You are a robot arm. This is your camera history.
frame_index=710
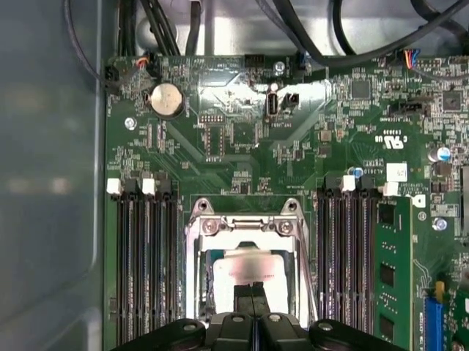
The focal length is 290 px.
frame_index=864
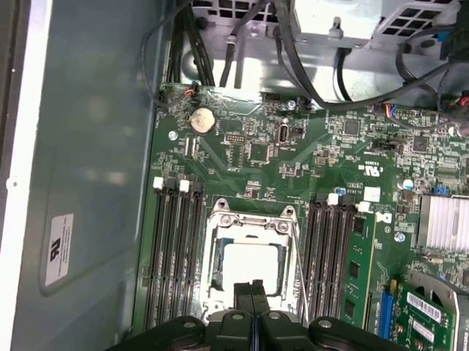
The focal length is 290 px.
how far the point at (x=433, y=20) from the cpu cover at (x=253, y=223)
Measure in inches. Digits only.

8.2

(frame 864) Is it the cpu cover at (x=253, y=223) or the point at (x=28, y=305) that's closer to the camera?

point at (x=28, y=305)

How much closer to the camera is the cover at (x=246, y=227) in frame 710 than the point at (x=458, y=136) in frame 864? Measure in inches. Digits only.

2.4

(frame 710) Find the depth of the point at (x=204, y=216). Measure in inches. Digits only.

7.0

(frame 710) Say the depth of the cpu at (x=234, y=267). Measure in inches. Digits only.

6.8

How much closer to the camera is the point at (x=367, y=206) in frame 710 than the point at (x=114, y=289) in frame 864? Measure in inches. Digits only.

1.2

